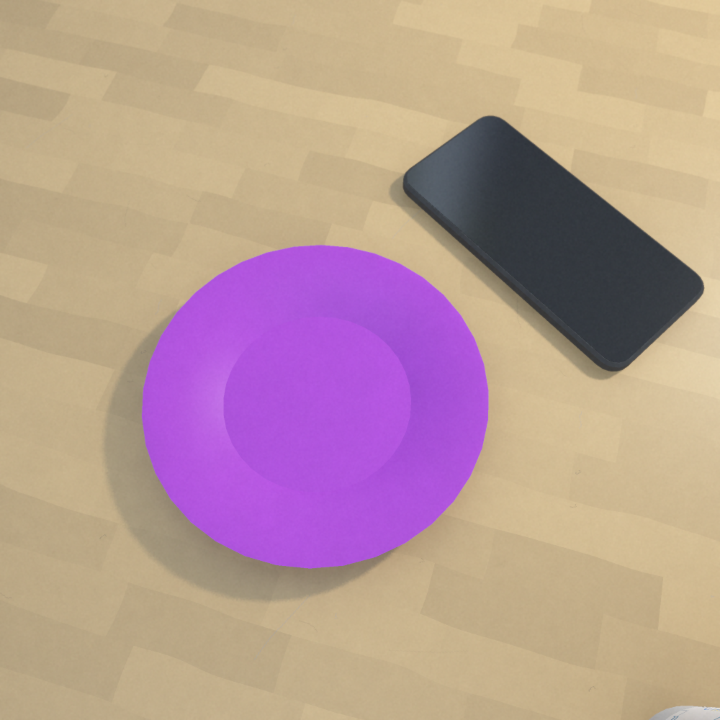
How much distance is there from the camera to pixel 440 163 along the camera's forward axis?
0.39m

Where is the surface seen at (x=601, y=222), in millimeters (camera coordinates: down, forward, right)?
(-73, 371, 128)

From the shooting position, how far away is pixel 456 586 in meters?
0.30

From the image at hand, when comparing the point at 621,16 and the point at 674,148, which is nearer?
the point at 674,148

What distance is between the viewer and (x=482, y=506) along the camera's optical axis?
0.32 m

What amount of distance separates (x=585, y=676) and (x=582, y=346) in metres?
0.15

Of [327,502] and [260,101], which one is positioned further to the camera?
[260,101]

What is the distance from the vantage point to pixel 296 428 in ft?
1.07

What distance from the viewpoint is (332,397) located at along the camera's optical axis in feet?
1.09

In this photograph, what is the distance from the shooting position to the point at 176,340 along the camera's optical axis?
33.3 cm

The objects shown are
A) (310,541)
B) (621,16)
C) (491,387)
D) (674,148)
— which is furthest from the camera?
(621,16)

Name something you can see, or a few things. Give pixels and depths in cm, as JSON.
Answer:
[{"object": "plate", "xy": [315, 406], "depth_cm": 33.1}]

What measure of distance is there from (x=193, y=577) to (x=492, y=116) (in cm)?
29.4

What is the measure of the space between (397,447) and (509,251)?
0.12 meters

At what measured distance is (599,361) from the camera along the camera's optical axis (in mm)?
340

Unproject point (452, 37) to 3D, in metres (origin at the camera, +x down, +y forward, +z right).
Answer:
(-0.202, 0.439, 0.058)

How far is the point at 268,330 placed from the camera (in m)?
0.35

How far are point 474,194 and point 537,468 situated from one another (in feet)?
0.50
